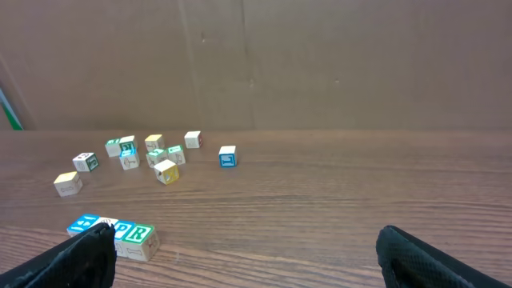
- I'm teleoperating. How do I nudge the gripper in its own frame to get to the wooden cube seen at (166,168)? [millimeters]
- Left: 157 millimeters; down: 160 millimeters; forward: 326 millimeters.
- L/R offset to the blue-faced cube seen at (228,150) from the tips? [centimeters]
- Left: 5.1 centimeters.
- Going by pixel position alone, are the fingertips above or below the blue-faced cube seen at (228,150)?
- Below.
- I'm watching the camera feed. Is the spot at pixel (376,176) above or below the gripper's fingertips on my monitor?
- Above.
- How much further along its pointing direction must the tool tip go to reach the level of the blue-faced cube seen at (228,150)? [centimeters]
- 37.1 centimeters.
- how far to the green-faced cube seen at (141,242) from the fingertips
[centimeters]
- 26.2 centimeters.
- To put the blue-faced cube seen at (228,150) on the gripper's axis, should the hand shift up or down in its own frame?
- Down.
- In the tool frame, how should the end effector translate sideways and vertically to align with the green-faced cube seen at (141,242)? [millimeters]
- Left: 134 millimeters; down: 163 millimeters.
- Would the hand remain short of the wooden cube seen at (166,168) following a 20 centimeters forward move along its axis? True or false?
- True.
